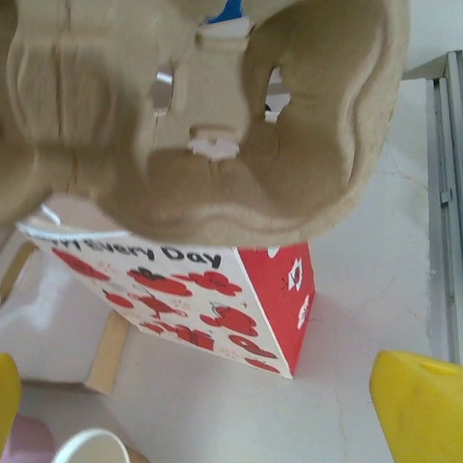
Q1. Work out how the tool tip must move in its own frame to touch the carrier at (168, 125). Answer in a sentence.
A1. Shift 10 millimeters to the left, 45 millimeters up and 83 millimeters forward.

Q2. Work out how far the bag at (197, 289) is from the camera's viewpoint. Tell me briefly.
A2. The depth is 297 millimeters.

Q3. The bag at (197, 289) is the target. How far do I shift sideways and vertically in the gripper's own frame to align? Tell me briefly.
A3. Shift 5 millimeters to the right and 98 millimeters down.

